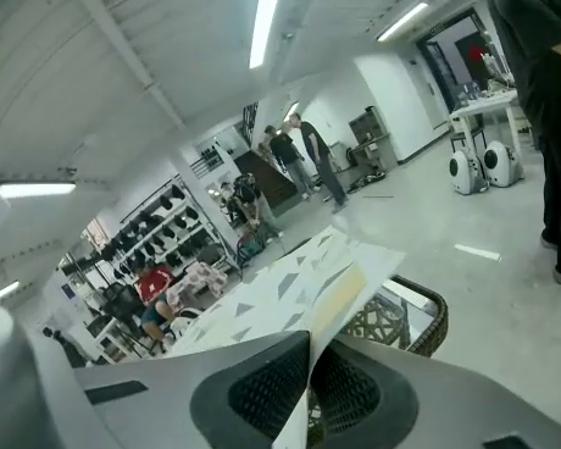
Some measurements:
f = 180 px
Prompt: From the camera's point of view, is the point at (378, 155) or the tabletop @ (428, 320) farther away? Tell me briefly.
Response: The farther one is the point at (378, 155).

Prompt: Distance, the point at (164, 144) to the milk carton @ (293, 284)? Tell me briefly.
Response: I'd need a view that shows the milk carton, and this one doesn't.

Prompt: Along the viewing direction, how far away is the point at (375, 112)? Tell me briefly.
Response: Close to 3.09 m.

